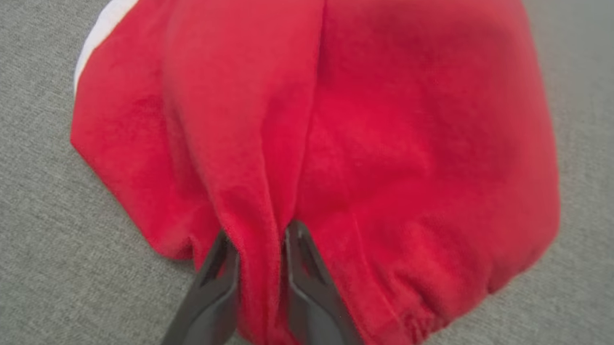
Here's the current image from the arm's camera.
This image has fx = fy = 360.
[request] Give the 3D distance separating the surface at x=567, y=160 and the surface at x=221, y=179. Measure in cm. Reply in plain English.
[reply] Around 15.3 cm.
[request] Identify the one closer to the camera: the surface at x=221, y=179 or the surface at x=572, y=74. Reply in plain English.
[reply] That's the surface at x=221, y=179.
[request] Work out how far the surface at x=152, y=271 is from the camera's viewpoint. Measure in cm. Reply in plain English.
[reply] Depth: 11.3 cm.
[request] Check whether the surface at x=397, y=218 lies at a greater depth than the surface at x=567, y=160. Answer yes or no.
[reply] no
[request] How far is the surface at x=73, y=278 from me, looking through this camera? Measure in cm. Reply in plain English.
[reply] It's roughly 10.8 cm from the lens.
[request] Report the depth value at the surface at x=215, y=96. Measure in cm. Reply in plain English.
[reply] Estimated at 10.5 cm.
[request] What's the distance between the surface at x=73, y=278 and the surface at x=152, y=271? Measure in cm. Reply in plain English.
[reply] Roughly 2.7 cm.
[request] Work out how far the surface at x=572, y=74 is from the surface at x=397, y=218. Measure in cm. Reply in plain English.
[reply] That's roughly 15.7 cm.
